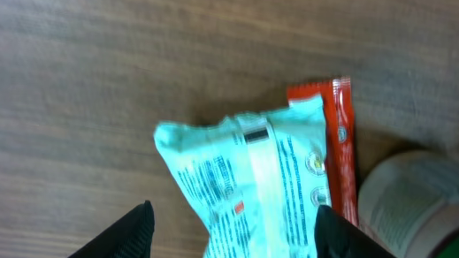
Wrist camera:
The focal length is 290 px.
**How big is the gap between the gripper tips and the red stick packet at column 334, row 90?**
8.7 cm

